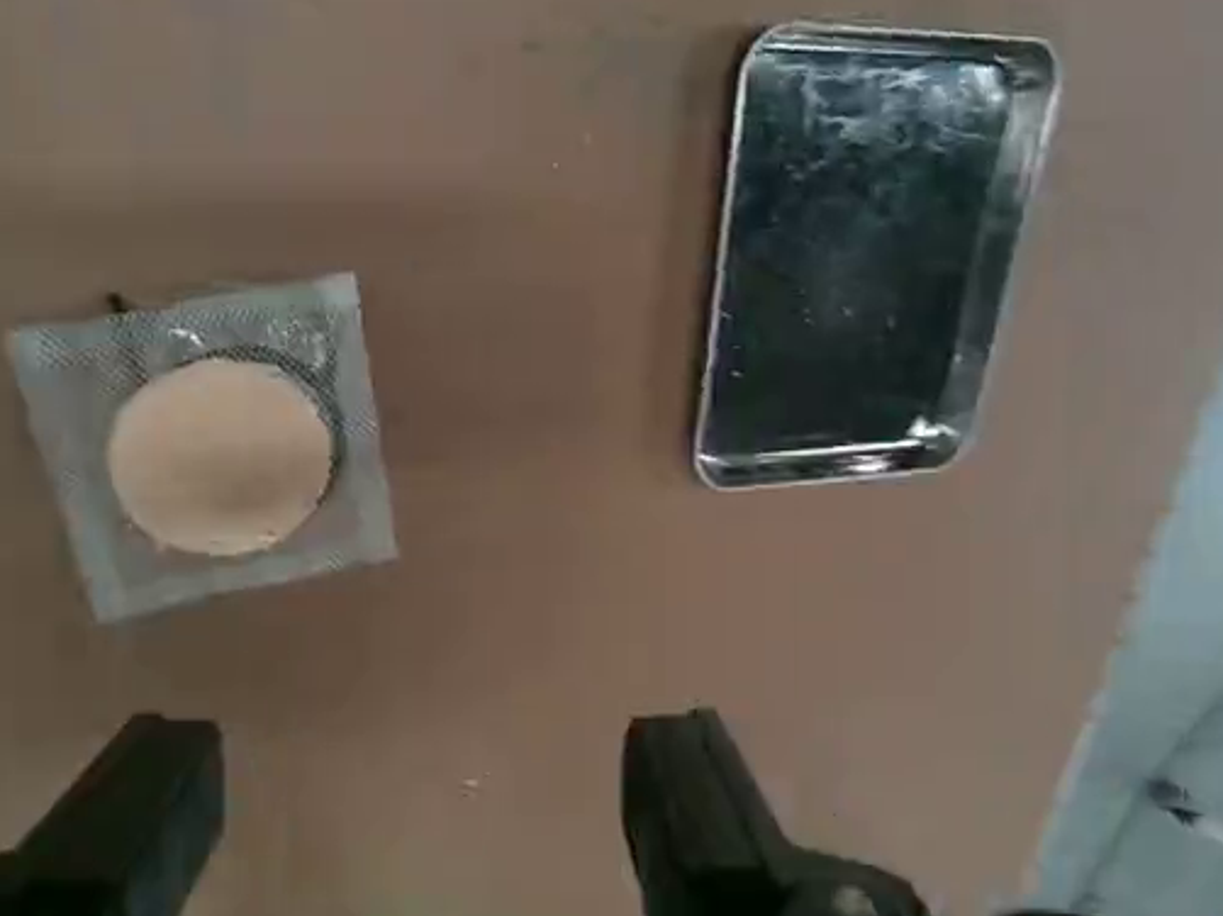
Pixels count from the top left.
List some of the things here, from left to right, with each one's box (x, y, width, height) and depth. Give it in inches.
square mesh packet: [7, 273, 390, 348], 13.4 in
round beige disc: [107, 358, 227, 197], 14.3 in
silver metal tray: [694, 22, 363, 468], 21.4 in

